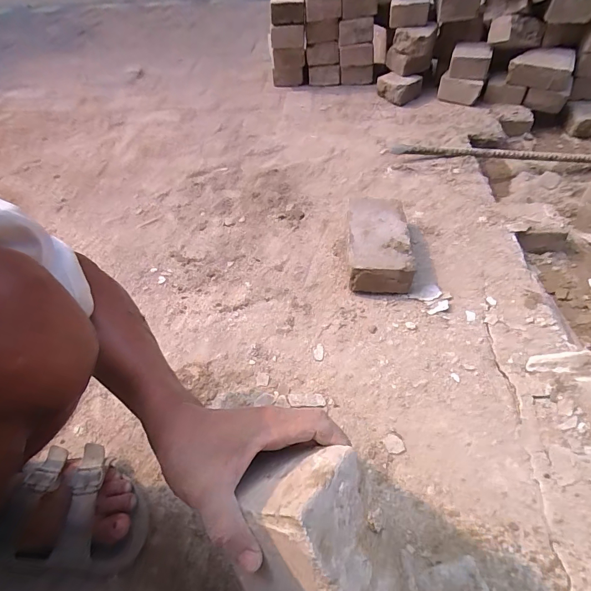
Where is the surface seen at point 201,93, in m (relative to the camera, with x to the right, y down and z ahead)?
(-0.328, -0.704, 1.293)

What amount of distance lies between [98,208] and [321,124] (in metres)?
0.649

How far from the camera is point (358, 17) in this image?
105.3 centimetres

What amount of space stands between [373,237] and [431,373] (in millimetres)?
247

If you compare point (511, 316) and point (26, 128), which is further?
point (26, 128)

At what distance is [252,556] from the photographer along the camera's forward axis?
22.2cm

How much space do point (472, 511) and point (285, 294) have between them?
1.292 ft

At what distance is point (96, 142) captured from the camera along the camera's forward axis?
1.099 meters

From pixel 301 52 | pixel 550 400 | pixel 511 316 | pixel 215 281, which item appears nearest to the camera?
pixel 550 400

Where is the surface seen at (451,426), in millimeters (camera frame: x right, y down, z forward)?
(202, 170, 481)

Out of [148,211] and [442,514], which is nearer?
[442,514]

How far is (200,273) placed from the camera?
0.696 m

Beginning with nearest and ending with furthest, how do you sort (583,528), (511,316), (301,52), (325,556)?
1. (325,556)
2. (583,528)
3. (511,316)
4. (301,52)

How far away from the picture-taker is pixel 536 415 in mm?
478

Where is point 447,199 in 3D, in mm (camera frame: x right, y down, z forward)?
(331, -208, 806)

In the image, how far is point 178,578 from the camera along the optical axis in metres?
0.404

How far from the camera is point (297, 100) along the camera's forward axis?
3.942 ft

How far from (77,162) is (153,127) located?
257mm

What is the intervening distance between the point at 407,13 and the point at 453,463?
1085 millimetres

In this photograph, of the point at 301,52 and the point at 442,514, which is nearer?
the point at 442,514

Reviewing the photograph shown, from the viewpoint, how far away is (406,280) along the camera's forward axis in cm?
59.8

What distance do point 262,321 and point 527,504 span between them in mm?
416

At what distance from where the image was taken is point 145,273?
702 mm
